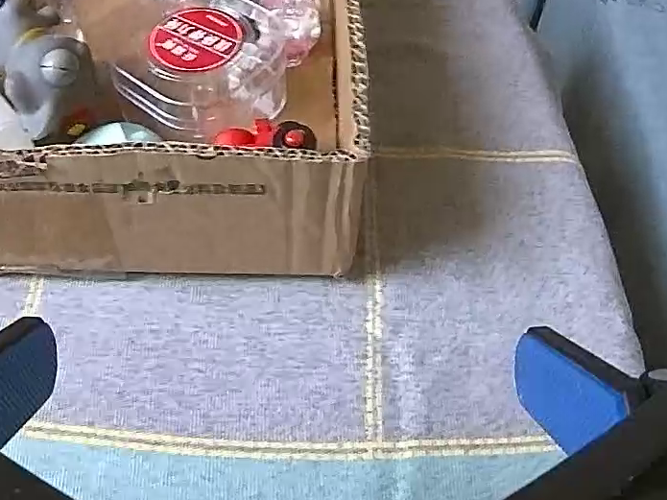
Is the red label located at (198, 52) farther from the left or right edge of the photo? right
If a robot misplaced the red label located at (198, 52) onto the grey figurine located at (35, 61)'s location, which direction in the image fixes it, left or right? right
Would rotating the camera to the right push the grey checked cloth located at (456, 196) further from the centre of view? no
